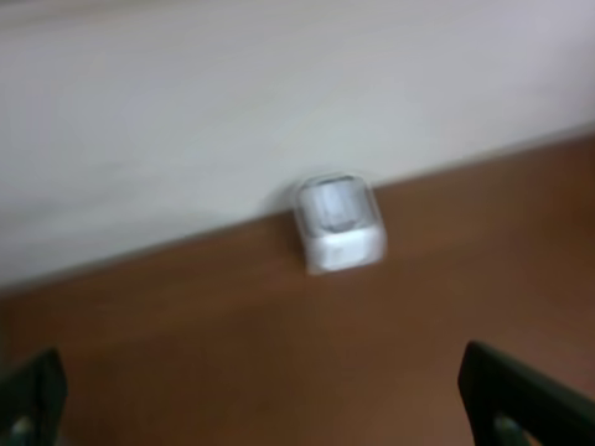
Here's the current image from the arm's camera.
Q1. Let me know the depth of pixel [239, 420]. In centimeters, please. Tell me briefly.
A1. 48.4 cm or so.

Q2. Camera distance of pixel [262, 341], in centimeters? Tell me briefly.
A2. Close to 55.2 cm.

Q3. I need to know which is nearer the camera, pixel [140, 198] or pixel [501, 415]. Answer in a sentence.
A3. The nearer one is pixel [501, 415].

Q4. What depth would a depth sensor at the camera report for pixel [362, 328], in centimeters? Tell me briefly.
A4. 56.3 cm from the camera.

Q5. depth of pixel [172, 295]
In centimeters, please. Tell me briefly.
A5. Depth: 59.9 cm.

Q6. Where along the depth axis is pixel [316, 257], counting from the camera, in centimeters? Tell me briefly.
A6. Looks like 58.4 cm.

